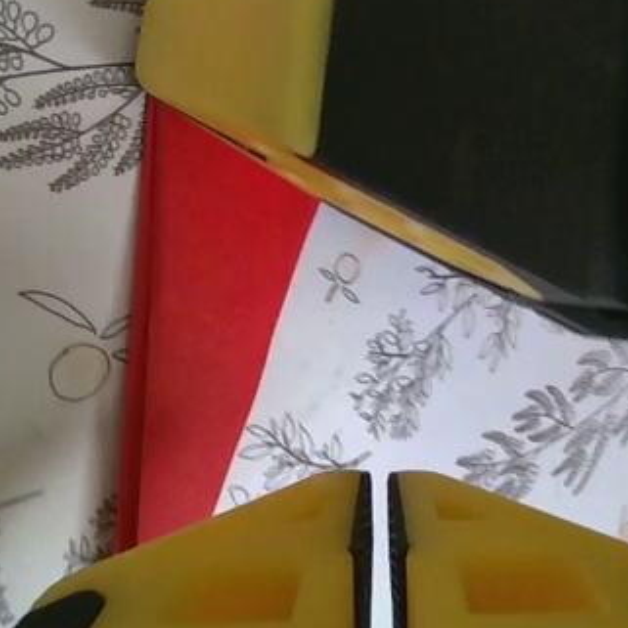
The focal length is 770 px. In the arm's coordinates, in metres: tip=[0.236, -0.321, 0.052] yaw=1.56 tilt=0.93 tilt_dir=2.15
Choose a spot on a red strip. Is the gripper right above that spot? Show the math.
Red strip: at (204, 282)
Where the gripper would land: (207, 449)
Error right in the image ≈ 0.000 m
Error up in the image ≈ 0.026 m
Image right, in the arm's axes = (cos(yaw), sin(yaw)) = (cos(1.56), sin(1.56)) = (0.011, 1.000)
Image up, in the arm's axes = (-sin(yaw), cos(yaw)) = (-1.000, 0.011)
Move = error right × image right + error up × image up = 0.000 × (0.011, 1.000) + 0.026 × (-1.000, 0.011) = (-0.026, 0.000) m
New position = tip + move = (0.236, -0.321) + (-0.026, 0.000) = (0.210, -0.321) m
Distance to move = √((-0.026)² + 0.000²) = 0.026 m
Lined up (within 0.02 m)? 0.026 ≥ 0.02, so no
